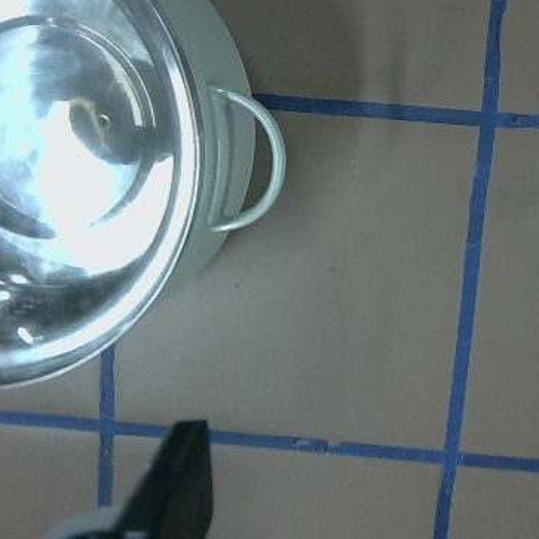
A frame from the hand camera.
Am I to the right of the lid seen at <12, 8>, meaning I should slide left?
Yep

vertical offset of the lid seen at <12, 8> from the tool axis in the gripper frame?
Up 13.6 centimeters

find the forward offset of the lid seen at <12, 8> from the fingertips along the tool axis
24.7 centimeters

